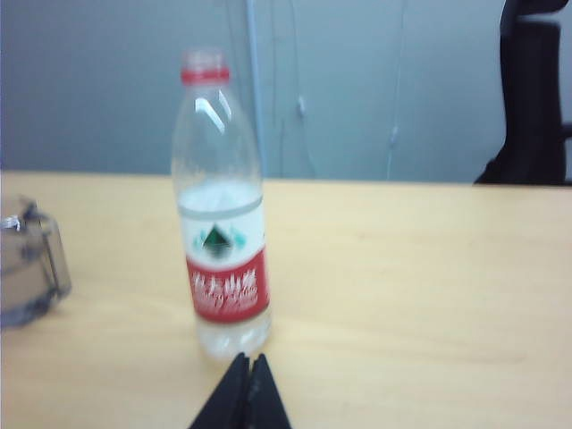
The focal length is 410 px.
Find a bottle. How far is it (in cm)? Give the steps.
Location: (215, 165)
Endpoints: (179, 209), (261, 196)
Apparent span = √((261 - 179)² + (209 - 196)²) = 83 px
Physical span ≈ 5.8 cm
Distance = focal length × physical span / apparent span = 410 × 5.8 / 83 = 28.7 cm
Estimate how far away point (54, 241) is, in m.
0.364
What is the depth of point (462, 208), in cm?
57.0
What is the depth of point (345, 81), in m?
1.751
